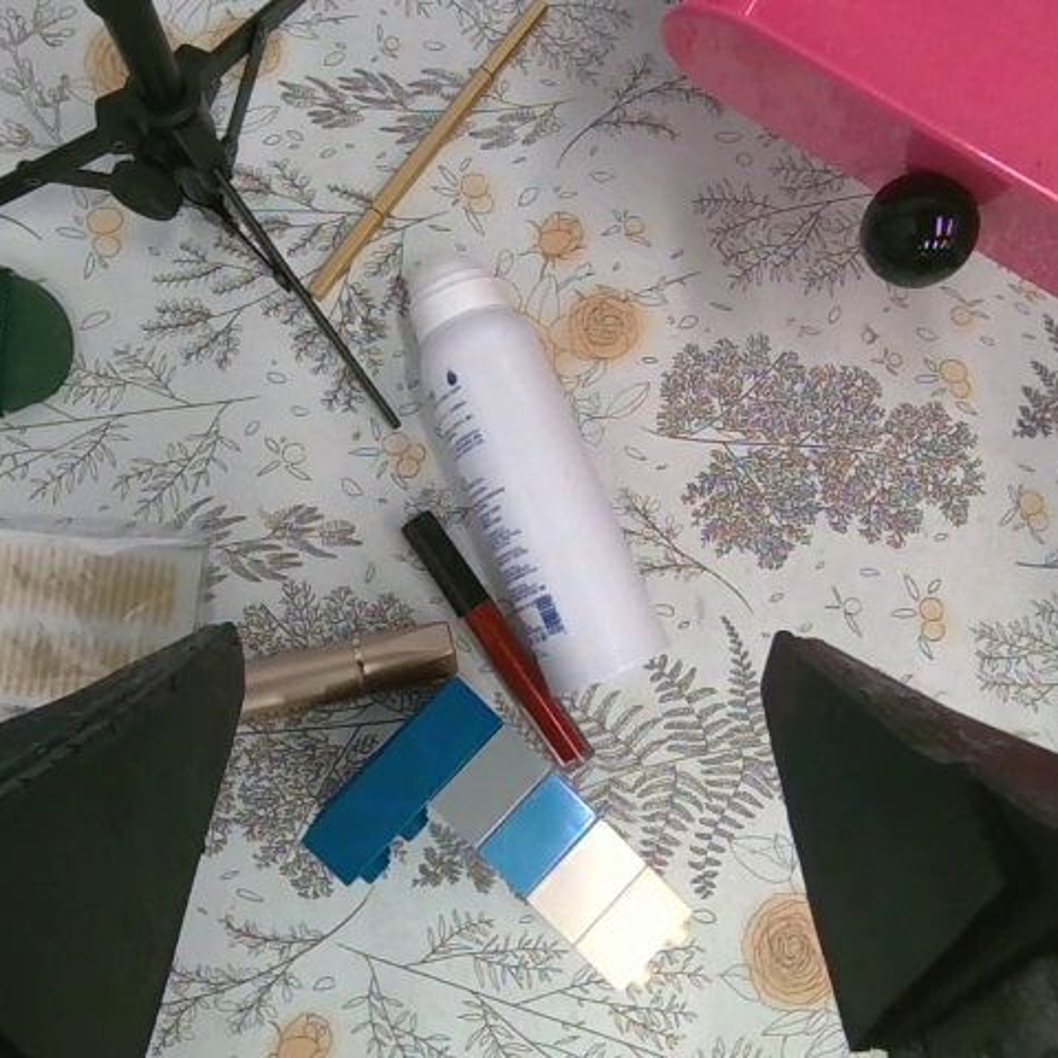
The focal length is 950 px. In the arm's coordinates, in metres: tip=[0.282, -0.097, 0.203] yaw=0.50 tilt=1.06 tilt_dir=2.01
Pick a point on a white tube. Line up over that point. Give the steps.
White tube: at (567, 578)
Going straight down, the gripper lands at: (455, 684)
Offset right in the picture ~ 0.037 m
Offset up in the picture ~ 0.034 m
Picture right, in the arm's axes = (cos(yaw), sin(yaw)) = (cos(0.50), sin(0.50)) = (0.878, 0.479)
Picture up, in the arm's axes = (-sin(yaw), cos(yaw)) = (-0.479, 0.878)
Move = offset right * picture right + offset up * picture up = 0.037 * (0.878, 0.479) + 0.034 * (-0.479, 0.878) = (0.016, 0.048) m
Target = tip + move = (0.282, -0.097) + (0.016, 0.048) = (0.298, -0.049) m
Distance to move = sqrt(0.016**2 + 0.048**2) = 0.051 m
Lined up to begin with (within 0.02 m)? 0.051 >= 0.02, so no
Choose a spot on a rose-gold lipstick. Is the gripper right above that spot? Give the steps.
Rose-gold lipstick: at (400, 660)
Going straight down, the gripper lands at: (455, 684)
Offset right in the picture ~ -0.017 m
Offset up in the picture ~ 0.009 m
Picture right, in the arm's axes = (cos(yaw), sin(yaw)) = (cos(0.50), sin(0.50)) = (0.878, 0.479)
Picture up, in the arm's axes = (-sin(yaw), cos(yaw)) = (-0.479, 0.878)
Move = offset right * picture right + offset up * picture up = -0.017 * (0.878, 0.479) + 0.009 * (-0.479, 0.878) = (-0.019, 0.000) m
Target = tip + move = (0.282, -0.097) + (-0.019, 0.000) = (0.263, -0.097) m
Distance to move = sqrt((-0.019)**2 + 0.000**2) = 0.019 m
Lined up (within 0.02 m)? 0.019 < 0.02, so yes
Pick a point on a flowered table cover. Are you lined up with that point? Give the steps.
Flowered table cover: at (913, 483)
Going straight down, the gripper lands at: (455, 684)
Offset right in the picture ~ 0.180 m
Offset up in the picture ~ 0.079 m
Picture right, in the arm's axes = (cos(yaw), sin(yaw)) = (cos(0.50), sin(0.50)) = (0.878, 0.479)
Picture up, in the arm's axes = (-sin(yaw), cos(yaw)) = (-0.479, 0.878)
Move = offset right * picture right + offset up * picture up = 0.180 * (0.878, 0.479) + 0.079 * (-0.479, 0.878) = (0.120, 0.156) m
Target = tip + move = (0.282, -0.097) + (0.120, 0.156) = (0.402, 0.059) m
Distance to move = sqrt(0.120**2 + 0.156**2) = 0.197 m
Lined up (within 0.02 m)? 0.197 >= 0.02, so no
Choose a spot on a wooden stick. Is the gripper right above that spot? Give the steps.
Wooden stick: at (477, 87)
Going straight down, the gripper lands at: (455, 684)
Offset right in the picture ~ 0.008 m
Offset up in the picture ~ 0.232 m
Picture right, in the arm's axes = (cos(yaw), sin(yaw)) = (cos(0.50), sin(0.50)) = (0.878, 0.479)
Picture up, in the arm's axes = (-sin(yaw), cos(yaw)) = (-0.479, 0.878)
Move = offset right * picture right + offset up * picture up = 0.008 * (0.878, 0.479) + 0.232 * (-0.479, 0.878) = (-0.104, 0.208) m
Target = tip + move = (0.282, -0.097) + (-0.104, 0.208) = (0.178, 0.111) m
Distance to move = sqrt((-0.104)**2 + 0.208**2) = 0.233 m
Lined up (within 0.02 m)? 0.233 >= 0.02, so no
